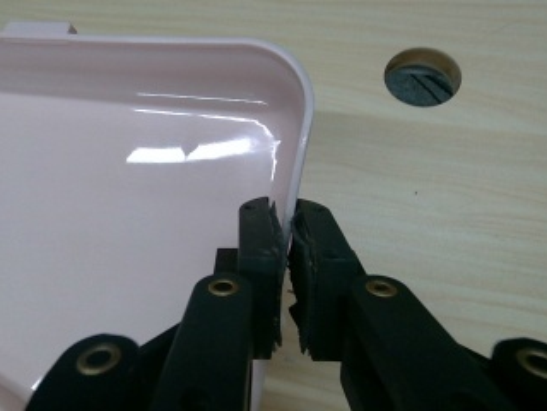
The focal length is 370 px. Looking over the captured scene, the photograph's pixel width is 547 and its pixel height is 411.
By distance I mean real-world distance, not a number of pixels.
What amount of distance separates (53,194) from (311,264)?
0.173 metres

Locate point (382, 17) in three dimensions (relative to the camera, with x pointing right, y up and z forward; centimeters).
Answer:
(7.9, 13.8, 27.8)

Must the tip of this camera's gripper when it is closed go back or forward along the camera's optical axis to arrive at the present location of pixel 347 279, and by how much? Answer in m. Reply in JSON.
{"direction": "back", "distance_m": 0.036}

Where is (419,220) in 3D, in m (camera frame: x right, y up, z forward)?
(0.085, -0.009, 0.224)

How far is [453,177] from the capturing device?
9.09 inches

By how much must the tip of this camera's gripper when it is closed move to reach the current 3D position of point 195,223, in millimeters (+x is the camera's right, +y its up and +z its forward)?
(-39, -2, 66)

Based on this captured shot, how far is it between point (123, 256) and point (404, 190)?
0.166m

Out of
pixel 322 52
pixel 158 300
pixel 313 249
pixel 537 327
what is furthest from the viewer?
pixel 322 52

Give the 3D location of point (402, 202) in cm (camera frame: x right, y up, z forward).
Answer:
(7.7, 0.2, 22.9)

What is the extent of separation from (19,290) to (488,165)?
27.5cm

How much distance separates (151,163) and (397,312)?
156 mm

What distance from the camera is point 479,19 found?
0.877 feet

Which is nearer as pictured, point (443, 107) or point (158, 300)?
point (158, 300)

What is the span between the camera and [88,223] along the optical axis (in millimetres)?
189

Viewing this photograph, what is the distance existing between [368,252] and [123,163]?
146mm

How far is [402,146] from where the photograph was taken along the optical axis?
0.241 metres

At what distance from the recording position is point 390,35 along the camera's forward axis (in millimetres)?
272

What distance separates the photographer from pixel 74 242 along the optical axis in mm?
188

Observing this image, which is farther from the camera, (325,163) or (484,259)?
(325,163)

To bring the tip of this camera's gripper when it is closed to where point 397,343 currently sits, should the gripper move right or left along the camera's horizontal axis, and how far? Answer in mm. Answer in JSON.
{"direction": "right", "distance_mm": 18}

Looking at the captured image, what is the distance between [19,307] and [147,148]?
107mm

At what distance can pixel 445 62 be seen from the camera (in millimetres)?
263

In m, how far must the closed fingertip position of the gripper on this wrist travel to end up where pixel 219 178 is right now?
0.077

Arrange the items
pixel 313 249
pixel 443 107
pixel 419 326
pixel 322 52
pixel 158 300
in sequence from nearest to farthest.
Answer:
pixel 419 326, pixel 313 249, pixel 158 300, pixel 443 107, pixel 322 52

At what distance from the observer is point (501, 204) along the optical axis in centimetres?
22.3

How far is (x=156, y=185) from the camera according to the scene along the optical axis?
187 millimetres

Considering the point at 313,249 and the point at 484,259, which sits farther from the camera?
the point at 484,259
